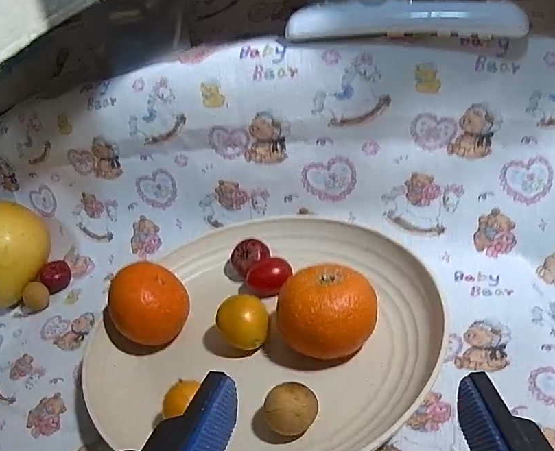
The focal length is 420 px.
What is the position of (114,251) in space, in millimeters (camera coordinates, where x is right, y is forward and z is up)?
(-139, 339, -19)

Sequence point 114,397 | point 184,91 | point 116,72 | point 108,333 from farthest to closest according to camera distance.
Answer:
point 116,72, point 184,91, point 108,333, point 114,397

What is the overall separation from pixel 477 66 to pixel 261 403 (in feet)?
0.714

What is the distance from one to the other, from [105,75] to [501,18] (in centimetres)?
26.7

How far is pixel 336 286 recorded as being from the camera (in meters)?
0.193

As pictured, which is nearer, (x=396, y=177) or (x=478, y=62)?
(x=478, y=62)

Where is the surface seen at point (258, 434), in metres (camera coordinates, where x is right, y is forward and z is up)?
(-0.011, 0.174, -0.094)

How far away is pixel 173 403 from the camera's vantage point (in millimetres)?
166

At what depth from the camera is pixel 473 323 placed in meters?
0.210

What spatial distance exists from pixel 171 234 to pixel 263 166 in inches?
3.81

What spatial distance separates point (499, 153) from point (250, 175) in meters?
0.165

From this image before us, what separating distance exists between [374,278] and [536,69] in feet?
0.531

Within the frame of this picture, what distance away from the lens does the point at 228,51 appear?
0.825 feet

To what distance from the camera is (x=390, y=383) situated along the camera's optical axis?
0.183 meters

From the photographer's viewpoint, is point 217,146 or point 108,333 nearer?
point 108,333

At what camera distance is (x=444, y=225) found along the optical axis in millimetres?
267

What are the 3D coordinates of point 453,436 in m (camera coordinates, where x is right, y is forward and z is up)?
(0.075, 0.155, -0.092)

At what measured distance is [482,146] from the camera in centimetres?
23.7

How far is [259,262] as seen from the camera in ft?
0.841

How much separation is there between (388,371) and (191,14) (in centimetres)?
33.7

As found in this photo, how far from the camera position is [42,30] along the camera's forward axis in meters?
0.221

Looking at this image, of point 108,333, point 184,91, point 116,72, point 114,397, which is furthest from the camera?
point 116,72

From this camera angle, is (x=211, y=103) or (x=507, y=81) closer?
(x=507, y=81)
